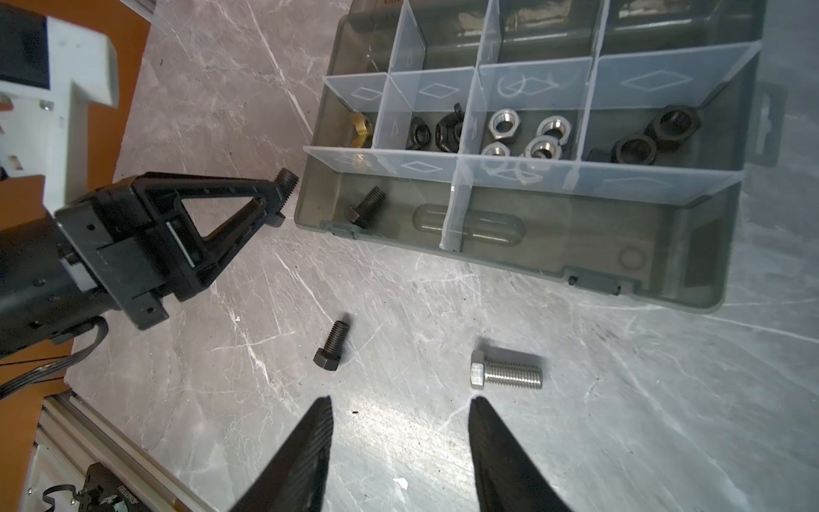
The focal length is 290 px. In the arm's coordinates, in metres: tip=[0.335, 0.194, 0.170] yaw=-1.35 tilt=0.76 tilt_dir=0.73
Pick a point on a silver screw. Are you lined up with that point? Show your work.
Silver screw: at (508, 374)
Where the gripper would land if lowered vertically: (474, 348)
Offset right in the image: about 0.024 m
Offset up in the image: about -0.016 m
Image right, in the arm's axes = (cos(yaw), sin(yaw)) = (cos(-1.35), sin(-1.35)) = (0.219, -0.976)
Image up, in the arm's axes = (-sin(yaw), cos(yaw)) = (0.976, 0.219)
Move = offset right * image right + offset up * image up = 0.024 * (0.219, -0.976) + (-0.016) * (0.976, 0.219) = (-0.010, -0.027) m
Target = tip + move = (0.335, 0.194) + (-0.010, -0.027) = (0.325, 0.167) m
Length of the move = sqrt((-0.010)^2 + (-0.027)^2) = 0.029 m
Lined up (within 0.02 m)? 0.029 >= 0.02, so no
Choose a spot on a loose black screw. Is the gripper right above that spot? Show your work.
Loose black screw: at (329, 344)
Where the gripper would land if lowered vertically: (474, 348)
Offset right in the image: about -0.134 m
Offset up in the image: about -0.003 m
Image right, in the arm's axes = (cos(yaw), sin(yaw)) = (cos(-1.35), sin(-1.35)) = (0.219, -0.976)
Image up, in the arm's axes = (-sin(yaw), cos(yaw)) = (0.976, 0.219)
Move = offset right * image right + offset up * image up = -0.134 * (0.219, -0.976) + (-0.003) * (0.976, 0.219) = (-0.032, 0.130) m
Target = tip + move = (0.335, 0.194) + (-0.032, 0.130) = (0.303, 0.324) m
Length of the move = sqrt((-0.032)^2 + 0.130^2) = 0.134 m
Lined up (within 0.02 m)? 0.134 >= 0.02, so no
